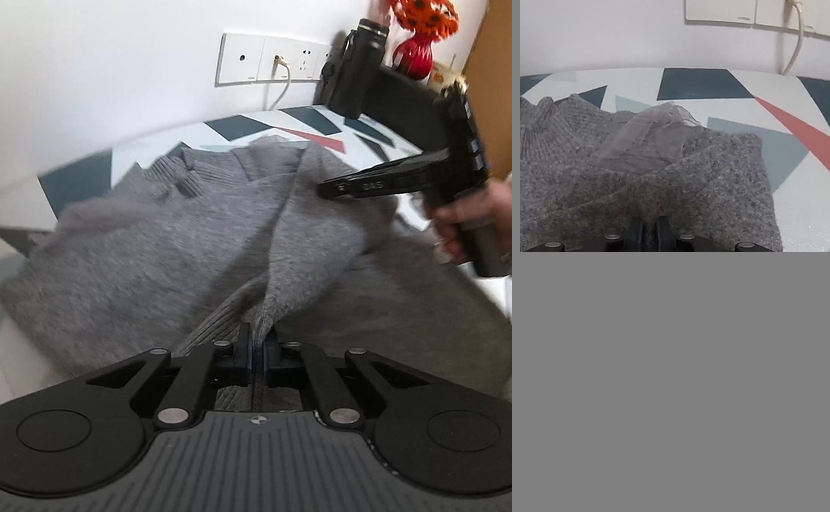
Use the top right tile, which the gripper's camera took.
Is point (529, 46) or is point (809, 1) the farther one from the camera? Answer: point (529, 46)
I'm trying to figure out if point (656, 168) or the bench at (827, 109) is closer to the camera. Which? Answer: point (656, 168)
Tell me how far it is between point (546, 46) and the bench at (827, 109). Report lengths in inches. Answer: 14.7 inches
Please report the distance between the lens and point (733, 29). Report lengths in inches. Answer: 13.0 inches
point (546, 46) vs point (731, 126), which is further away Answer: point (546, 46)
